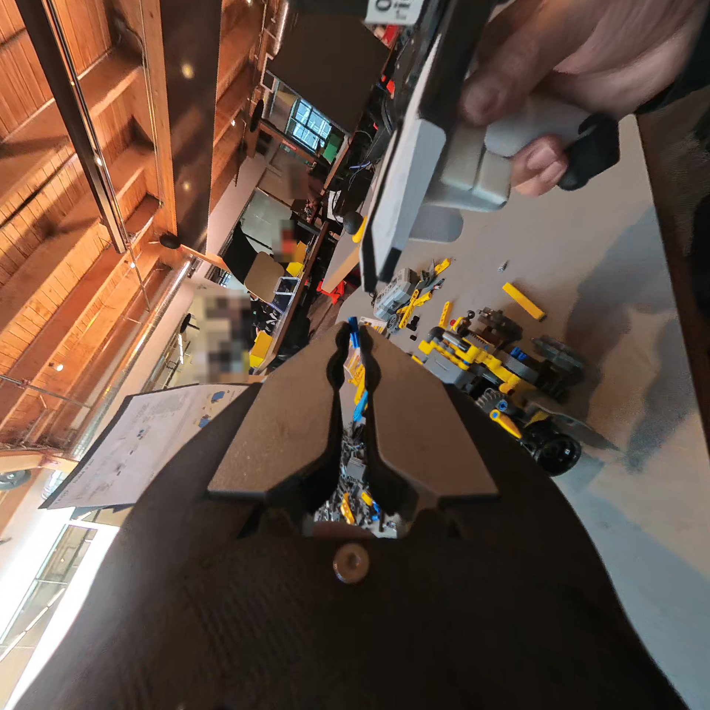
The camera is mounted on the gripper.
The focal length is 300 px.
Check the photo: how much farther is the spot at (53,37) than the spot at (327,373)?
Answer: 217.3cm.
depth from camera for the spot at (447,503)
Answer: 6.3cm.
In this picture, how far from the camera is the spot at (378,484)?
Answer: 7.3cm.
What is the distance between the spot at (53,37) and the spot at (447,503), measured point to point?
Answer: 403.3cm.
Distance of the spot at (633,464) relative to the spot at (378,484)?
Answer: 19.5cm.
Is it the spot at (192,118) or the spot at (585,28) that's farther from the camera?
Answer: The spot at (192,118).
